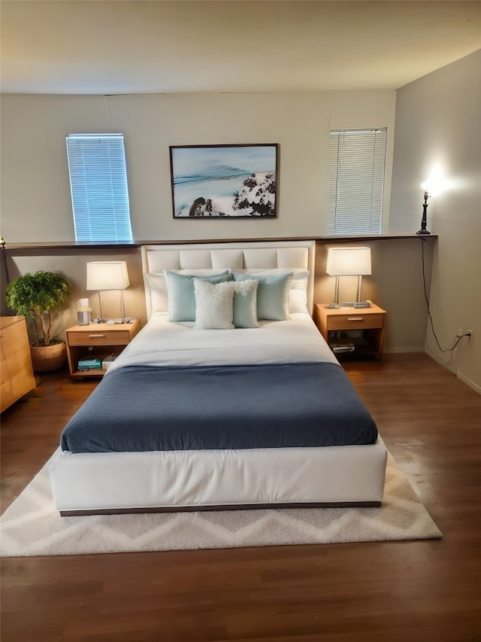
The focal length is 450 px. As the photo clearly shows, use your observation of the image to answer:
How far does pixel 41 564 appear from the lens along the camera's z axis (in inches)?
79.0

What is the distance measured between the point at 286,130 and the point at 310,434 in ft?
13.6

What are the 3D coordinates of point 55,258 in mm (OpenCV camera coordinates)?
(-1689, -569, 4105)

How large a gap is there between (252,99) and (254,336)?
130 inches

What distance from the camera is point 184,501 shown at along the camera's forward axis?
2.26 m

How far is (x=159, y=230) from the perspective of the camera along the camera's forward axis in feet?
18.2

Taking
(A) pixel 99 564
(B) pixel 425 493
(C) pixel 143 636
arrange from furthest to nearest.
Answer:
(B) pixel 425 493
(A) pixel 99 564
(C) pixel 143 636

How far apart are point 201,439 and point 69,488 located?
704 mm

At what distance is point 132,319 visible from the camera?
13.3ft

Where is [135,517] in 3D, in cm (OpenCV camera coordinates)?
(-53, 99, 227)

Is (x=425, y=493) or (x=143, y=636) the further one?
(x=425, y=493)

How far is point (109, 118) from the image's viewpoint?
5.23 m

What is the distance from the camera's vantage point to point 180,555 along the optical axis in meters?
2.04

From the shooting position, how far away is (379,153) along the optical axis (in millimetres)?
5406

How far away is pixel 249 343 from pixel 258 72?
2677 mm

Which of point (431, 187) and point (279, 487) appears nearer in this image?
point (279, 487)

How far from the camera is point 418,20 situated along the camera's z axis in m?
2.90

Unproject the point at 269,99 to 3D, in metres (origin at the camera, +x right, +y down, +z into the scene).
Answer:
(0.33, -2.55, 5.20)

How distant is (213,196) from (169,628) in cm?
459

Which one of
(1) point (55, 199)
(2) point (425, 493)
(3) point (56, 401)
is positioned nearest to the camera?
(2) point (425, 493)

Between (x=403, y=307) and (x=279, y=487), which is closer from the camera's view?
(x=279, y=487)

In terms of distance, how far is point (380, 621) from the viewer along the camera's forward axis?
1.71m

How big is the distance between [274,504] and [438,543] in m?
0.78
